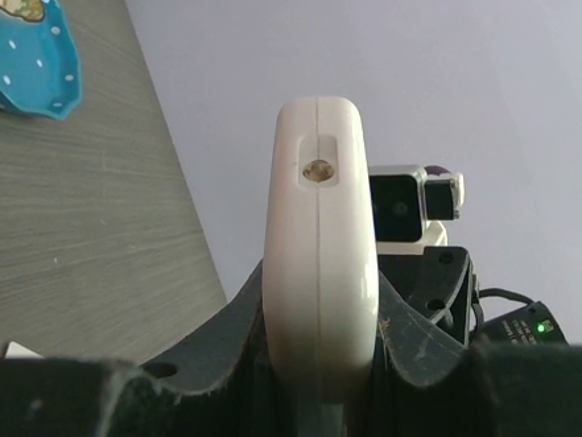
Compare the depth of the surface at [145, 193] and the surface at [1, 42]. Which is farther?
the surface at [145, 193]
Compare the depth of the surface at [541, 34] and the surface at [0, 151]. Which is farther?
the surface at [541, 34]
Compare the depth of the surface at [85, 182] and the surface at [7, 120]. Which is farther?
the surface at [85, 182]
Next, the distance between the surface at [0, 201] and the surface at [541, 34]. Report lengths in m.
approx. 0.737 m
Find the distance between the surface at [0, 201] and the camera. Report lengths in m.
approx. 0.381 m
From the surface at [85, 182], how far is the surface at [145, 193] in m?
approx. 0.129 m
